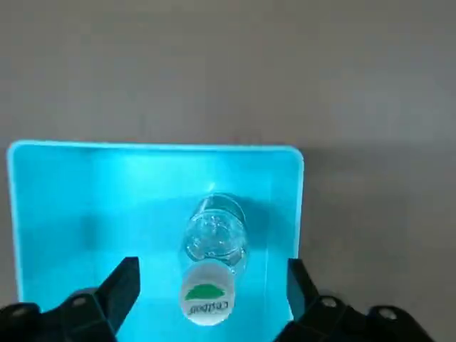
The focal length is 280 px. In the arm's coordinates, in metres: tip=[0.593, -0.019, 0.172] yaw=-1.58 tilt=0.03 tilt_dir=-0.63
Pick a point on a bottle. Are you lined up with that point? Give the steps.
Bottle: pixel (214, 239)
Spot straight below the gripper: (214, 264)
Error right in the picture ≈ -0.003 m
Error up in the picture ≈ -0.002 m
Picture right, in the arm's axes = (cos(yaw), sin(yaw)) = (cos(-1.58), sin(-1.58)) = (-0.009, -1.000)
Picture up, in the arm's axes = (-sin(yaw), cos(yaw)) = (1.000, -0.009)
Move = error right · picture right + error up · picture up = -0.003 · (-0.009, -1.000) + (-0.002) · (1.000, -0.009) = (-0.002, 0.003) m
Goal = tip + move = (0.593, -0.019) + (-0.002, 0.003) = (0.591, -0.016) m
Length of the move = √((-0.002)² + 0.003²) = 0.004 m
Lined up (within 0.02 m)? 0.004 < 0.02, so yes
